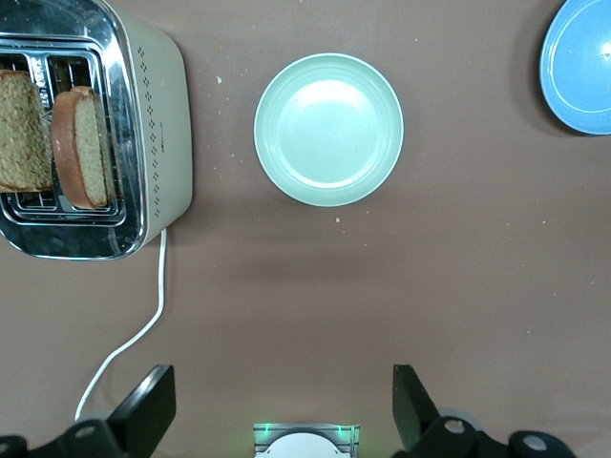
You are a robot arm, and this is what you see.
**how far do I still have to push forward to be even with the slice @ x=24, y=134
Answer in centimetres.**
18.4 cm.

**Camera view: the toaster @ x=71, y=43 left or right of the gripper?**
Hmm, left.

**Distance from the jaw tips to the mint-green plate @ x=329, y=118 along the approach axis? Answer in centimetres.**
35.6 cm forward.

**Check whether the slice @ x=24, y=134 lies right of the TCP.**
no

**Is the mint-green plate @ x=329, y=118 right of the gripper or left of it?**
It's right for the mint-green plate @ x=329, y=118.

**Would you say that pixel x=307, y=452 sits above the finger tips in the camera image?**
No.

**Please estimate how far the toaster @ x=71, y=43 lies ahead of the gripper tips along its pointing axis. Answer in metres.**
Roughly 0.168 m ahead of the tips.

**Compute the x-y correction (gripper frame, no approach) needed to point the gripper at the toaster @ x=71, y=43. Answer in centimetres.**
Shift 19.3 cm left and 21.1 cm up.

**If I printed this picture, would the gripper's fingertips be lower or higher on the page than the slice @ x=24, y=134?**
The gripper's fingertips are lower in the picture.

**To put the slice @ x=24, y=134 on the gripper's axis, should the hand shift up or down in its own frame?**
Move up.

